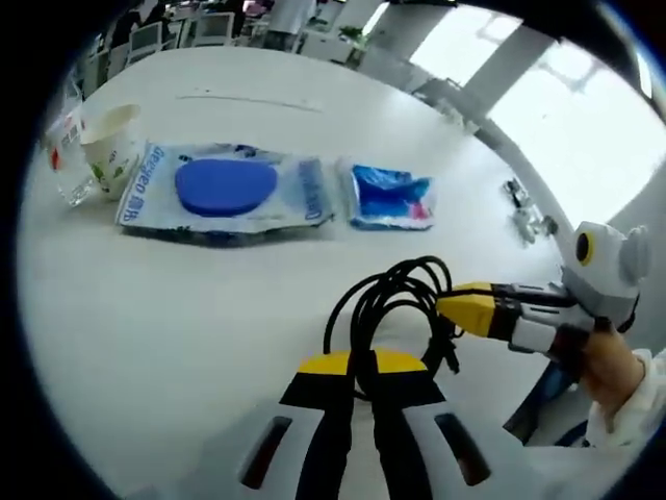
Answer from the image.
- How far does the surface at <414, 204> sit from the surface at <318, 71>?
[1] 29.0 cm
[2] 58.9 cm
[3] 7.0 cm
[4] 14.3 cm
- 2
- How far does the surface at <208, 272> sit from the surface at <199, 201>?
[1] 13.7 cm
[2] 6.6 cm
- 2
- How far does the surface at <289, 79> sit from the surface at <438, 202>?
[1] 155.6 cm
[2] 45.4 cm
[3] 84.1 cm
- 2
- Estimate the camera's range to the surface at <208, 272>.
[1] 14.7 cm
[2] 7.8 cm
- 1
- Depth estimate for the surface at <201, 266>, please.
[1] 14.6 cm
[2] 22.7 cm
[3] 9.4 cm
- 1
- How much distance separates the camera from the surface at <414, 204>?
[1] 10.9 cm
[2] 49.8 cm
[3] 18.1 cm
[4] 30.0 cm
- 4
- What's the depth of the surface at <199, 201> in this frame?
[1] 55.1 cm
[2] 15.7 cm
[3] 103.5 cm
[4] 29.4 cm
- 2
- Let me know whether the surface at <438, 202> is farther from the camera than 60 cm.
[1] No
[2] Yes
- 1
